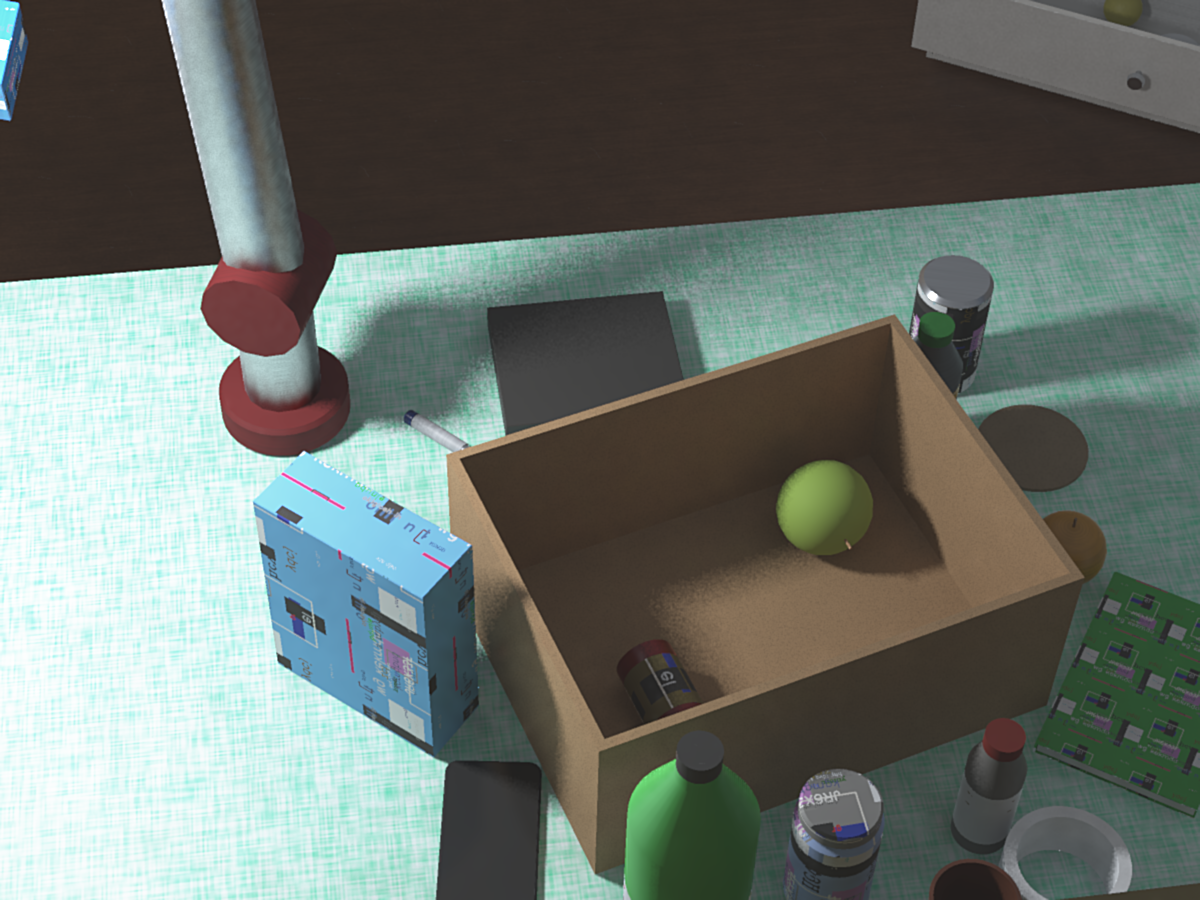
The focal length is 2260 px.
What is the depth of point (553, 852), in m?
1.736
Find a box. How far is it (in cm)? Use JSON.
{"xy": [370, 602], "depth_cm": 168.2}
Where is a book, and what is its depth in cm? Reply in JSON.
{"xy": [1134, 697], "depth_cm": 182.5}
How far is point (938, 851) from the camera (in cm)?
174.3
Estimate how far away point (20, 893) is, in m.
1.704
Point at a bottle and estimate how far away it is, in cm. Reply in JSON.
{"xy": [990, 788], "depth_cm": 167.3}
